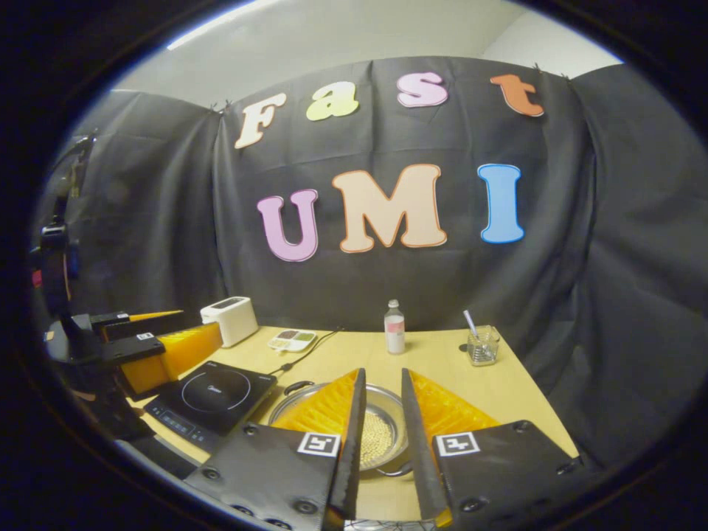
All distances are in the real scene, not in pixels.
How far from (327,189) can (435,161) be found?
405mm

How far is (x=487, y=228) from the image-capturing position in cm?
70.3

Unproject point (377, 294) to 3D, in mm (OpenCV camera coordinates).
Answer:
(86, 121, 847)

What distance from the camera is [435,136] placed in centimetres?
68.9

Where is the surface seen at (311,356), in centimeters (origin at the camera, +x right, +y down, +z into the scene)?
(-14.2, 32.3, 68.7)

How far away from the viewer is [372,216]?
801mm

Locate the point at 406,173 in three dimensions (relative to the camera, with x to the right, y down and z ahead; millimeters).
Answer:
(173, -363, 743)

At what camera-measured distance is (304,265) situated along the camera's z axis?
895 mm

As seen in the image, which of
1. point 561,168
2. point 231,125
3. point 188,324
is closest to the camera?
point 561,168

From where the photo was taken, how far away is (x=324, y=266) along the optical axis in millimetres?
877

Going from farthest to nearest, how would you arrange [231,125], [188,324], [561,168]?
[231,125], [188,324], [561,168]

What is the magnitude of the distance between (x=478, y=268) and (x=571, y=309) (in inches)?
18.81

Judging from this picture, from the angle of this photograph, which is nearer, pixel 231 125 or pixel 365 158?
pixel 365 158

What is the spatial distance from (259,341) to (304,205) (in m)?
0.594

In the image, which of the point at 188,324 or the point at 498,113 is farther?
the point at 188,324

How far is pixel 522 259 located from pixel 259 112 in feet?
4.528

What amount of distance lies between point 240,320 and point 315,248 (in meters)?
0.421

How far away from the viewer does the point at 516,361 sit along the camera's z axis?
1.701 ft

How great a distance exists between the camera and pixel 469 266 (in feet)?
2.447

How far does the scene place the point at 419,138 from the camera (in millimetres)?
706

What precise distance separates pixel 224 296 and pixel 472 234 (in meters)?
1.137

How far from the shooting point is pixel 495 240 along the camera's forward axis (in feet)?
2.299

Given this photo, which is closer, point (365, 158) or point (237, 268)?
point (365, 158)
